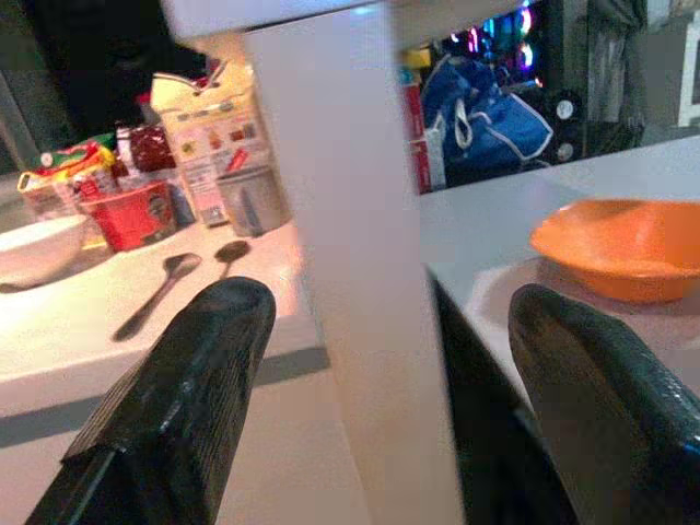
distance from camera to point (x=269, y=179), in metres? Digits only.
0.531
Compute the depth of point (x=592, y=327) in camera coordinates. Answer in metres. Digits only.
0.075
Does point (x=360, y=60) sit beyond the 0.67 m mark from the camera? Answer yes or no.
No.
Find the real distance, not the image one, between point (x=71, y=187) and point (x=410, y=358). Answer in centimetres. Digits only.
62.0
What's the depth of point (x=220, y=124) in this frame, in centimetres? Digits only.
59.3
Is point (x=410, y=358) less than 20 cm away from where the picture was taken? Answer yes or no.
No.
